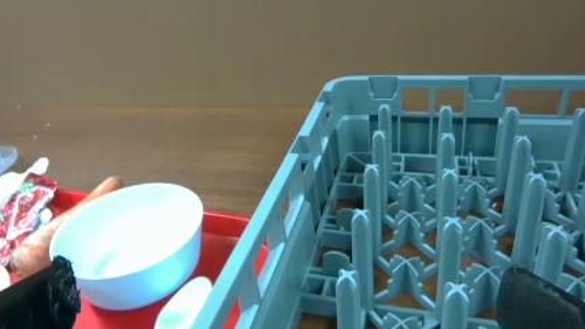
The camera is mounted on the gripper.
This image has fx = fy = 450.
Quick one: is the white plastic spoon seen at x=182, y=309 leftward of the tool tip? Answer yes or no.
Yes.
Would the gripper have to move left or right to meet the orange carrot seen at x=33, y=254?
Left.
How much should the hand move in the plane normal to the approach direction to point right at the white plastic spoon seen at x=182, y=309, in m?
0.075 metres to the left and 0.182 metres down.
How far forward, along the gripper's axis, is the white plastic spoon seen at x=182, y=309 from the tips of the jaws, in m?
0.163 metres.
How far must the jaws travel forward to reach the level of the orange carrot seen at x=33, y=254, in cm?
21.1 centimetres.
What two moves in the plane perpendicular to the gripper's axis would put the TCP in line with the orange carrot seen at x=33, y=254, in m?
0.208 metres to the left and 0.175 metres down.
